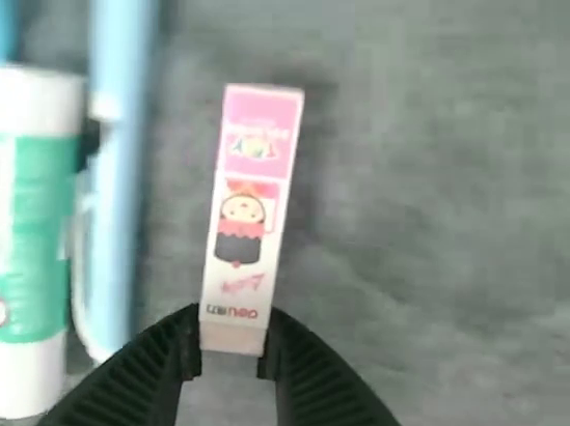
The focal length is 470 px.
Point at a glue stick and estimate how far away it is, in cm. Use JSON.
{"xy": [29, 109], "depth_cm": 9.7}
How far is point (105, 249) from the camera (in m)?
0.114
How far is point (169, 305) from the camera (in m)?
0.128
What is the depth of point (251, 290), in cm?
11.2
